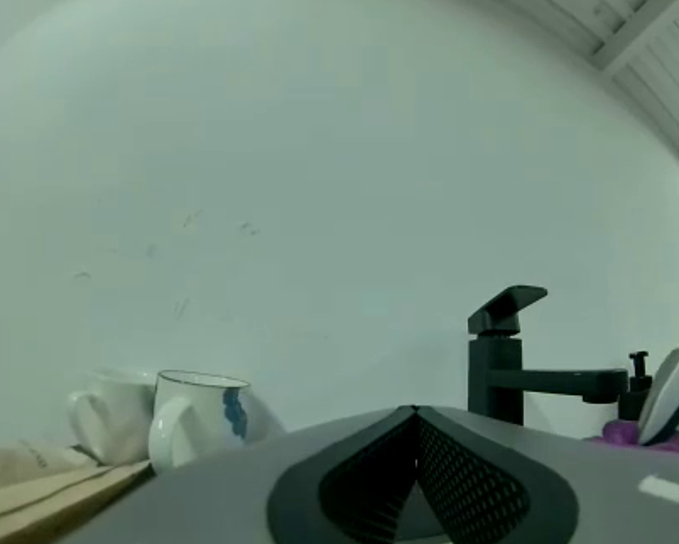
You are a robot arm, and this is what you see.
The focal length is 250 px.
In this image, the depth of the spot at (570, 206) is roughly 36.3cm.
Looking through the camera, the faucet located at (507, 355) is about 19.2cm away.
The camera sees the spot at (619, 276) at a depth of 31.9cm.
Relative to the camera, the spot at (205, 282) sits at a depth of 27.4cm.
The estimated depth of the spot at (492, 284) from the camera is 29.3cm.
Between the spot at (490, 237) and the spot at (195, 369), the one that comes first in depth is the spot at (195, 369).
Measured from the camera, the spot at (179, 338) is 25.3cm away.
